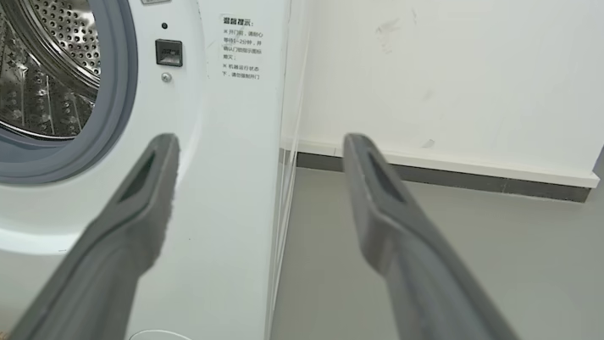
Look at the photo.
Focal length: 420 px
**Question:** Can you tell me which is farther away, the point at column 490, row 69 or the point at column 450, row 301? Return JSON.
**Answer:** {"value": "point at column 490, row 69"}

**Question:** Depth ordering question: the point at column 522, row 112 in front of the point at column 83, row 262 relative to the camera? Return JSON.
**Answer:** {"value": false}

**Question:** Could you estimate how far the point at column 117, row 240 is from the camera? Report lengths in metres. Return JSON.
**Answer:** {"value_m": 0.077}

**Question:** Camera-to-point at column 63, row 313 range? Report lengths in metres. Return JSON.
**Answer:** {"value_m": 0.063}

**Question:** For this image, determine the depth of the point at column 112, row 287. Report lengths in metres. Return JSON.
**Answer:** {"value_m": 0.070}

